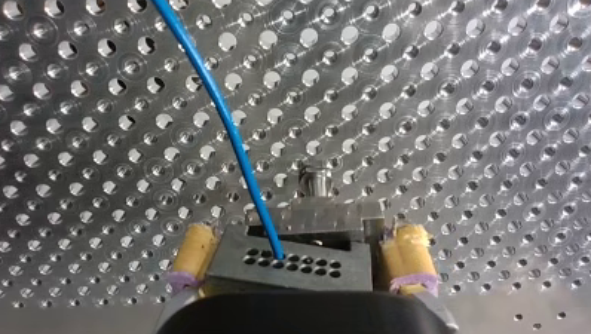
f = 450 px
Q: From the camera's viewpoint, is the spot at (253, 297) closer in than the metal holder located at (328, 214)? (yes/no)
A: Yes.
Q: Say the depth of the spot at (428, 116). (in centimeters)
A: 24.8 cm.
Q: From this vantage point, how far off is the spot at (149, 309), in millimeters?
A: 324 mm.
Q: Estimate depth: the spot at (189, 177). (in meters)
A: 0.271 m.
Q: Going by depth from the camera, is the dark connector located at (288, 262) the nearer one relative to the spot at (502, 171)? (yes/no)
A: Yes.
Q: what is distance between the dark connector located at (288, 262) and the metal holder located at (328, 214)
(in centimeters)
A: 2.4 cm.
